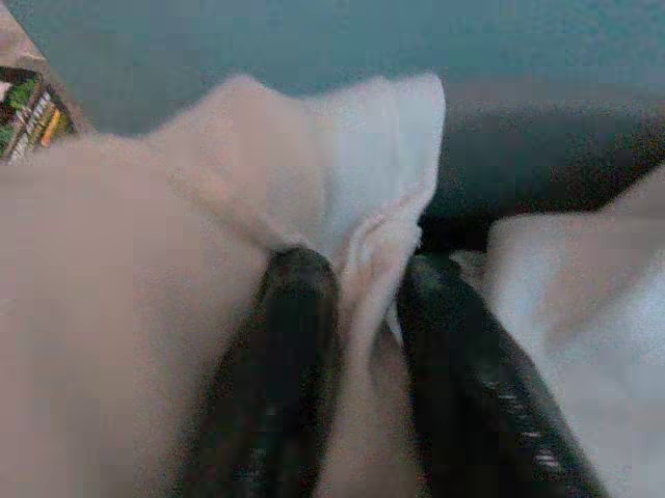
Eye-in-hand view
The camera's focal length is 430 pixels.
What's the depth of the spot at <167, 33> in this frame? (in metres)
0.156 metres
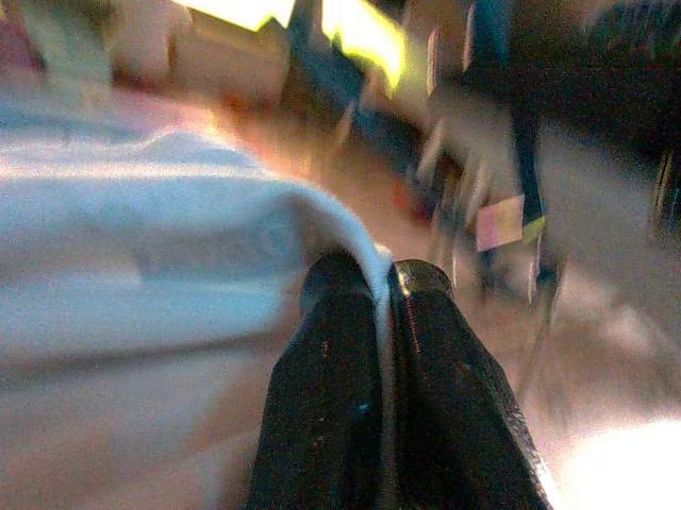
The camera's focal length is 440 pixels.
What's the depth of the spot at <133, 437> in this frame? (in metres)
0.082 metres
